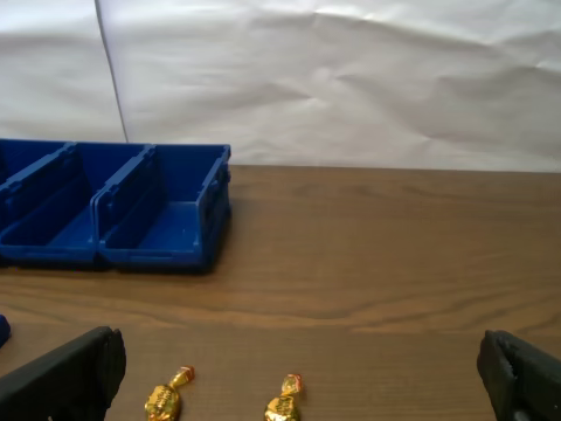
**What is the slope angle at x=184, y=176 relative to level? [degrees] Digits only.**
85

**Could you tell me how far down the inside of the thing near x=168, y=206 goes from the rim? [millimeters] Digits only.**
78

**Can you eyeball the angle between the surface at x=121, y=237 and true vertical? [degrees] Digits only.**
3

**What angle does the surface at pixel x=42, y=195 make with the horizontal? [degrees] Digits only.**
89

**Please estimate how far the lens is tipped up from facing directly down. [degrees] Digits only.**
60

